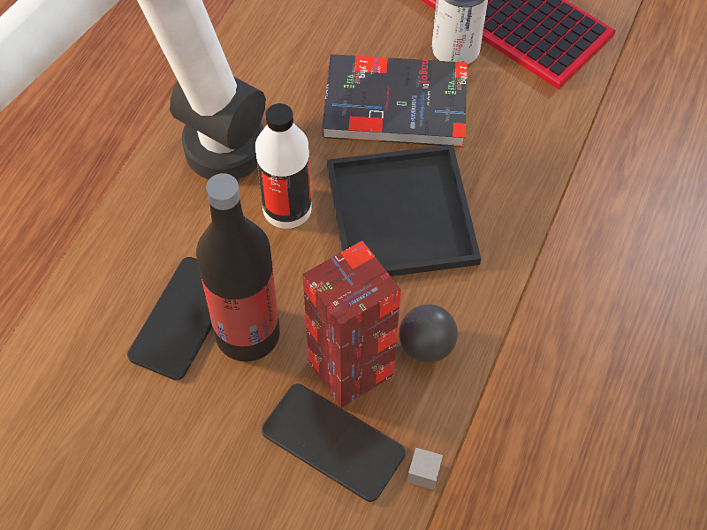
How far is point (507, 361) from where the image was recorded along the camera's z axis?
1974 millimetres

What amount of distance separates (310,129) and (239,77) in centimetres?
13.1

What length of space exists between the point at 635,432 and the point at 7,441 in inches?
44.64

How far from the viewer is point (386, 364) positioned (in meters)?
1.199

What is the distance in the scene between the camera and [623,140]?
222.9 cm

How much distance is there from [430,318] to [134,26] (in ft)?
4.692

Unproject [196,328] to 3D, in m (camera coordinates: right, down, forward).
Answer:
(-0.183, 0.074, 1.262)

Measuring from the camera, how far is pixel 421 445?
119.9 cm

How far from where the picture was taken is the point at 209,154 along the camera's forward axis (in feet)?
4.447

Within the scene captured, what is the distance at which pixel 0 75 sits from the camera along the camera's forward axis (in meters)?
0.969

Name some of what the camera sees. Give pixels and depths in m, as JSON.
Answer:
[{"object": "block", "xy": [424, 468], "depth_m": 1.155}, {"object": "tray", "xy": [405, 209], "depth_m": 1.353}]

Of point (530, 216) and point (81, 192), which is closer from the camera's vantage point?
point (530, 216)

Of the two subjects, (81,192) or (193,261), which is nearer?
(193,261)

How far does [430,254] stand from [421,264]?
0.089 feet

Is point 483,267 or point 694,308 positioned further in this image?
point 694,308

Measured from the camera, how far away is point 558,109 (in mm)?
1438

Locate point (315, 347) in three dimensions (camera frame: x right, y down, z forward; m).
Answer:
(-0.041, 0.090, 1.181)

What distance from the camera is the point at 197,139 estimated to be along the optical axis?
1.367 m
